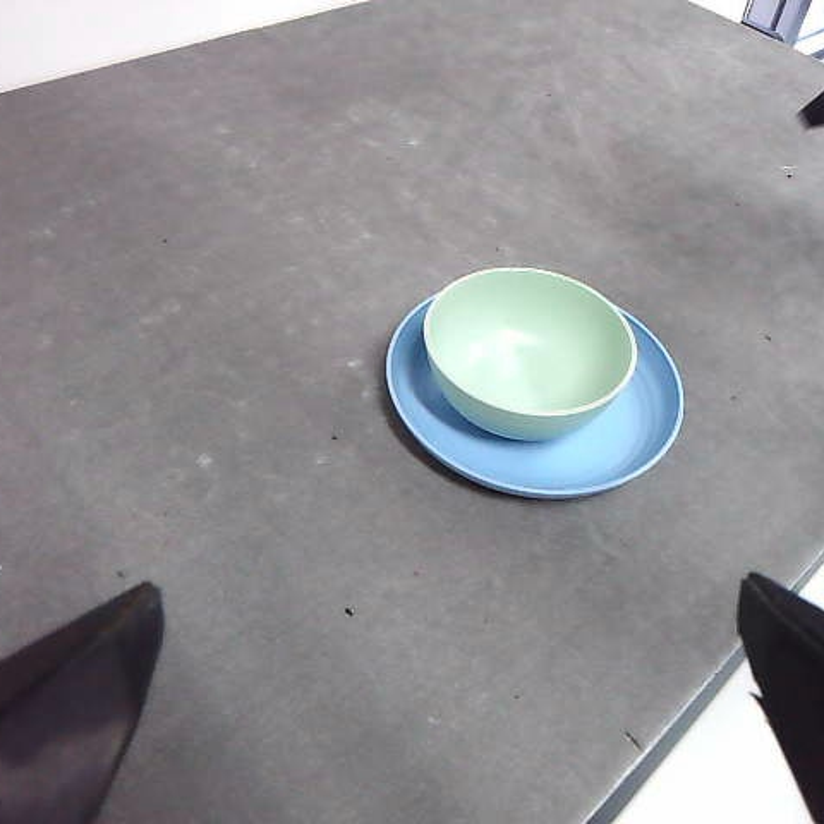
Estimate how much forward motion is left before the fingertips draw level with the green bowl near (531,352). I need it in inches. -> Looks like 17.0in.
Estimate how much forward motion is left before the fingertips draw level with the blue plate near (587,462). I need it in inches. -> Looks like 13.7in.
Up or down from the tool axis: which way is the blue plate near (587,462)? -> Move down.
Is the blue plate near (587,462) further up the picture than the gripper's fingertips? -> Yes.
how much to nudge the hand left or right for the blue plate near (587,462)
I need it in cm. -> It's 8.4cm right.
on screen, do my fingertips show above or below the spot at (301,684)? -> In the photo, the fingertips are above the spot at (301,684).
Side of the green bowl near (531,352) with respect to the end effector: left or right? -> My answer: right.
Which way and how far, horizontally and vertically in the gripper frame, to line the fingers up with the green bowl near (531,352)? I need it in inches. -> The gripper should go 2.1in right and 3.3in down.
